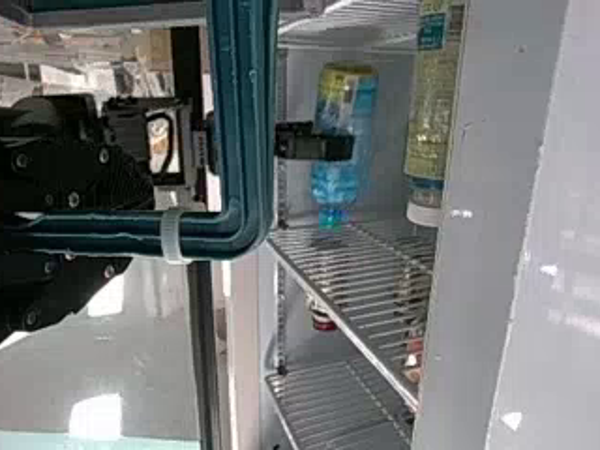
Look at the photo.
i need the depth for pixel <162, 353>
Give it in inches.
27.6 in
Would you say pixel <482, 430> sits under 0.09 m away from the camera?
no
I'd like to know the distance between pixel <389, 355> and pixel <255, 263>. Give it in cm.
37.2 cm
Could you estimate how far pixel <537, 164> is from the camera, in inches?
5.4 in
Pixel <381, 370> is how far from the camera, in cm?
31.1 cm
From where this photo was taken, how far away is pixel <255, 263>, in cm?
66.7 cm
